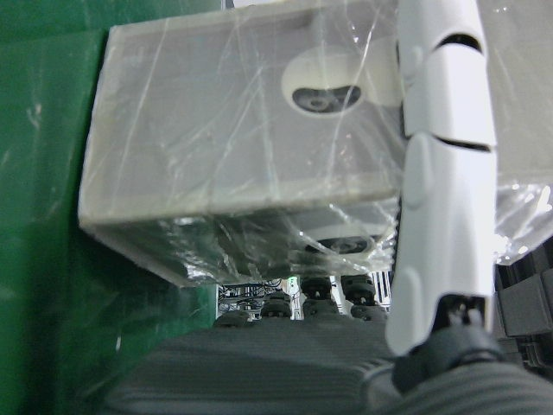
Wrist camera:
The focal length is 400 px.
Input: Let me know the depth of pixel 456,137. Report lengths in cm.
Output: 7 cm
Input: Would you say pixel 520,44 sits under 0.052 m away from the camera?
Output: nope
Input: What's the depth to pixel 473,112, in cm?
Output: 7 cm
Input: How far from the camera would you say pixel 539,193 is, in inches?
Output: 4 in
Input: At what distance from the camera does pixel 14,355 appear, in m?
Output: 0.09 m
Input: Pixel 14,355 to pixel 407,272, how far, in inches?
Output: 4 in
